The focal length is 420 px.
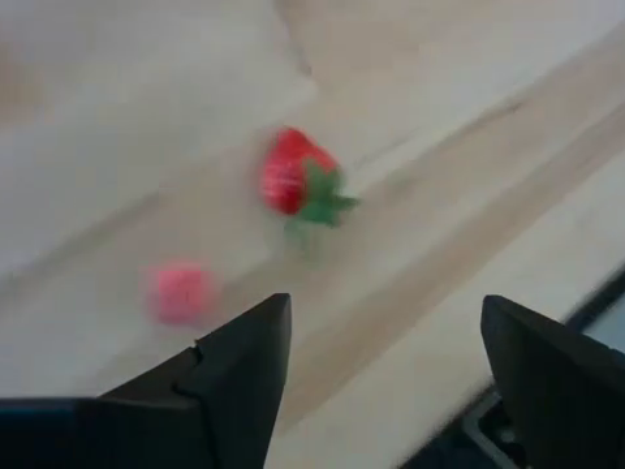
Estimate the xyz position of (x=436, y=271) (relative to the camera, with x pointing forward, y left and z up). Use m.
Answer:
(0.229, -0.069, -0.021)

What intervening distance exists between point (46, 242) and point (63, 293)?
0.070 feet

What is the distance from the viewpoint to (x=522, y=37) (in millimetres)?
230

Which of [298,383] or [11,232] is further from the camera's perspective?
[298,383]

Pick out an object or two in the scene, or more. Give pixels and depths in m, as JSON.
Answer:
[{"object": "small pink fruit", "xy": [180, 292], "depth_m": 0.190}, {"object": "red strawberry", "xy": [298, 176], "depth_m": 0.196}]

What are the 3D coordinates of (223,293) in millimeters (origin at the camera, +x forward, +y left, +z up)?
(196, 40, -27)

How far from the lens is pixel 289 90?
19.4cm

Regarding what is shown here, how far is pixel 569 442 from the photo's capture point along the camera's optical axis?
0.223ft

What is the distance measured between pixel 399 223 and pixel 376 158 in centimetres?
3.6

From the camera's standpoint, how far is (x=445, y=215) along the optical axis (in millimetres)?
226

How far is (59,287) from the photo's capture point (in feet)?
0.579

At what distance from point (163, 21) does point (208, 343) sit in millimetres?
150

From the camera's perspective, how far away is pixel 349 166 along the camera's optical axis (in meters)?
0.205

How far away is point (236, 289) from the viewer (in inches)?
7.76

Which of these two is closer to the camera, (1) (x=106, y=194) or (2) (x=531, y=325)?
(2) (x=531, y=325)

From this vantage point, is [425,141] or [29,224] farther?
[425,141]

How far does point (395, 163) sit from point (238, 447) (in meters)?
0.167

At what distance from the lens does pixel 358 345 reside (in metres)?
0.220
